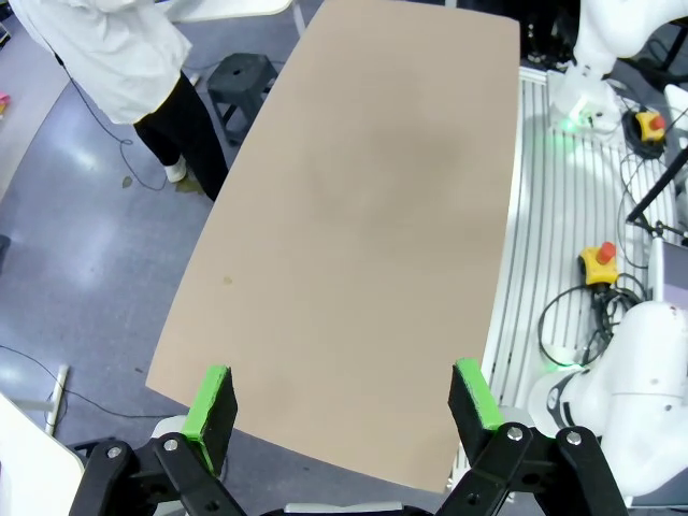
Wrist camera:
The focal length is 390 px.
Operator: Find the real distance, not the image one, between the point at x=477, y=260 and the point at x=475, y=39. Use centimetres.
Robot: 64.1 centimetres
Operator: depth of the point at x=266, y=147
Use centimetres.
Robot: 84.4 centimetres
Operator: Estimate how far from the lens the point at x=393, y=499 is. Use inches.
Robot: 53.0 inches
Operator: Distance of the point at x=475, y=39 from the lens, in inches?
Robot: 34.9 inches
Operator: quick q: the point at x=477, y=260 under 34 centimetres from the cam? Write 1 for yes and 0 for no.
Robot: 0
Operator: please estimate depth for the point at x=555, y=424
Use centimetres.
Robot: 58.8 centimetres
